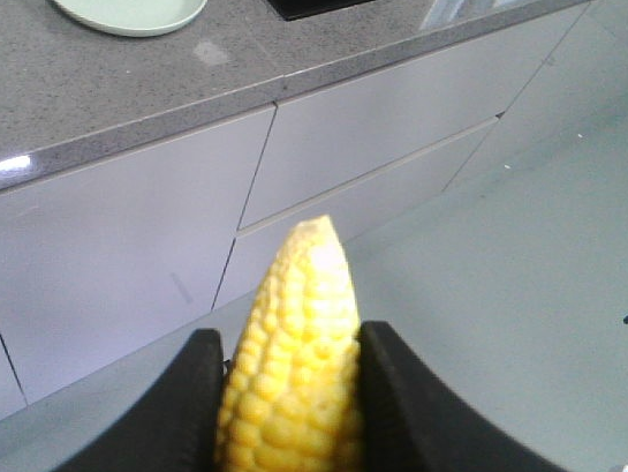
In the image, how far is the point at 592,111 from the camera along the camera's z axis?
2169mm

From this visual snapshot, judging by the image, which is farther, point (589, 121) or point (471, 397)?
point (589, 121)

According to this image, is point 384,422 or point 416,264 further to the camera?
point 416,264

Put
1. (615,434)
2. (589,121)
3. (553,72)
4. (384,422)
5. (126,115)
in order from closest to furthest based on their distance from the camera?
(384,422) → (126,115) → (553,72) → (615,434) → (589,121)

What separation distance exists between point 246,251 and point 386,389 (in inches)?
42.10

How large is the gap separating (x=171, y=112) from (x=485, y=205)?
150.9cm

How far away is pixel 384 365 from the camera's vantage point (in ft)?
0.303

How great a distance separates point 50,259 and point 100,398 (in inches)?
24.63

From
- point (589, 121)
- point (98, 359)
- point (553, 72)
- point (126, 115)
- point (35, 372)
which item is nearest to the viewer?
point (126, 115)

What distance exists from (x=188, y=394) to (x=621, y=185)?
2.436m

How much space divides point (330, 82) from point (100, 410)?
885mm

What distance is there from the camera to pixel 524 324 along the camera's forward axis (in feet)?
5.642

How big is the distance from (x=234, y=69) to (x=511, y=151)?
1.426m

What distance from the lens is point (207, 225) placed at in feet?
3.075

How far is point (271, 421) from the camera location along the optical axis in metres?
0.081

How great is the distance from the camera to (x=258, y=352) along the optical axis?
0.101 meters

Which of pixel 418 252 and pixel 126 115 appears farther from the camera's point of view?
pixel 418 252

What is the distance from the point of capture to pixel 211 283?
118.1cm

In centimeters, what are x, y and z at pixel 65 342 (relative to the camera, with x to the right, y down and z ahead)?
(-42.3, 18.1, 96.6)

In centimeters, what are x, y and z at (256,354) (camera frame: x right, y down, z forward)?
(-1.0, 2.1, 10.1)

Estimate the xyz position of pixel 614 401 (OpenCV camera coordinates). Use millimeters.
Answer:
(841, 461, 1661)

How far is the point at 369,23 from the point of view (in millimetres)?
812

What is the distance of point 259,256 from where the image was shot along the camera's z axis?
1228 mm
